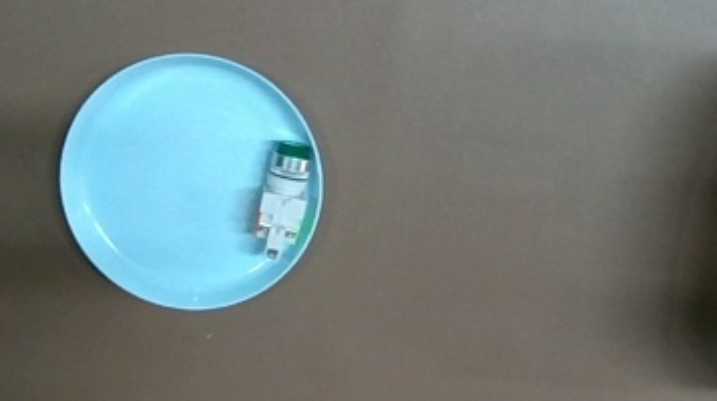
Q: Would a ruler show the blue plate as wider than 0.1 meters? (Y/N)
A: Y.
